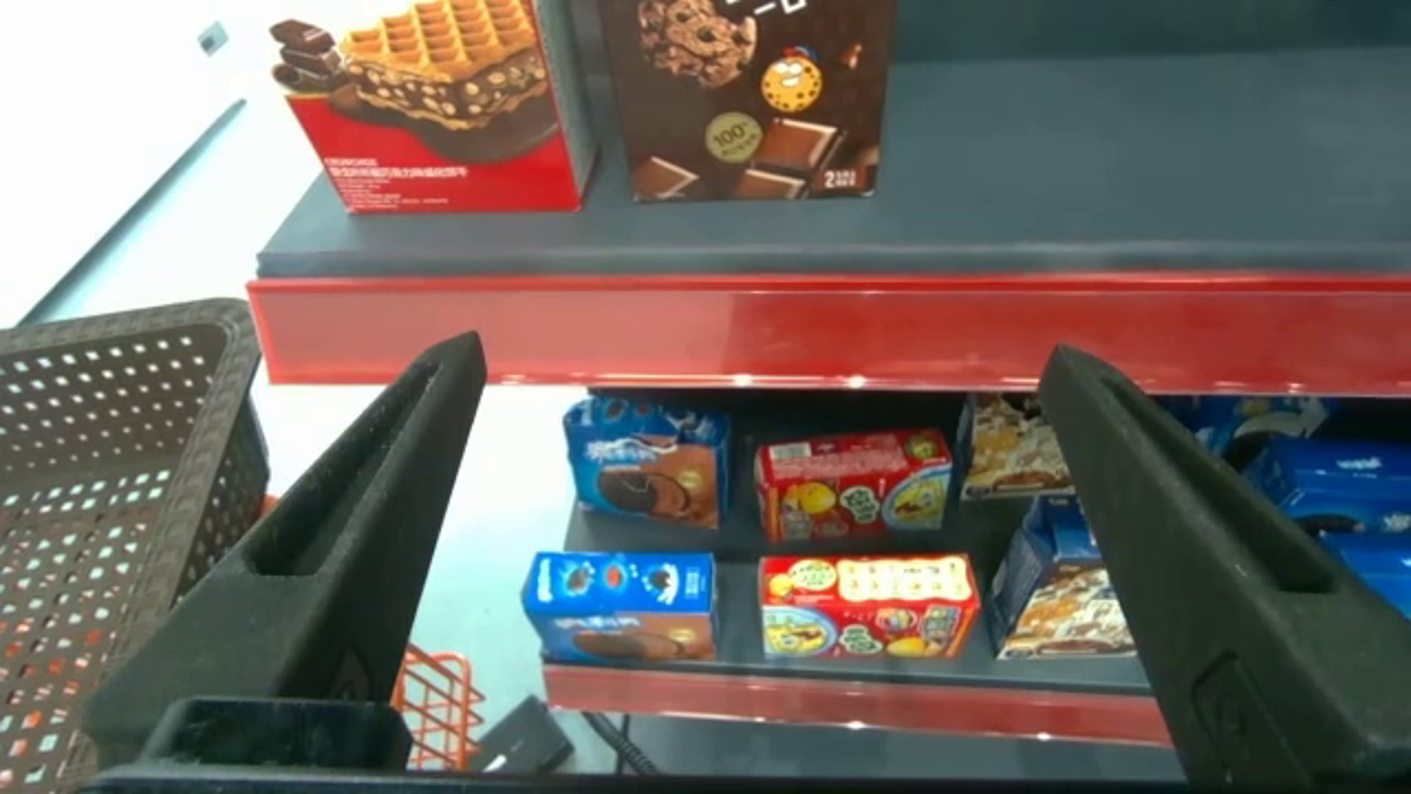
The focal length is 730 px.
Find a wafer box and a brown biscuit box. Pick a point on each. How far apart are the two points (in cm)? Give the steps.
Wafer box: at (433, 87), depth ≈ 24.2 cm
Brown biscuit box: at (746, 76), depth ≈ 23.3 cm
Offset in the image plane ≈ 10.5 cm
Depth offset = 24.2 - 23.3 = 0.9 cm
Distance = √(offset in the image plane² + depth offset²) = √(10.5² + 0.9²) = 10.5 cm
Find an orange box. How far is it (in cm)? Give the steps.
Position in the image: (849, 605)
Edges: (763, 605), (977, 605)
Apparent span = 977 - 763 = 214 px
Physical span ≈ 14.8 cm
Distance = focal length × physical span / apparent span = 730 × 14.8 / 214 = 50.5 cm
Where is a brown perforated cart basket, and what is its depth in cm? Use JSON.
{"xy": [135, 470], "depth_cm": 38.1}
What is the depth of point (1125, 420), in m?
0.10
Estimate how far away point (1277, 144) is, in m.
0.26
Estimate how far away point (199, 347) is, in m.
0.35
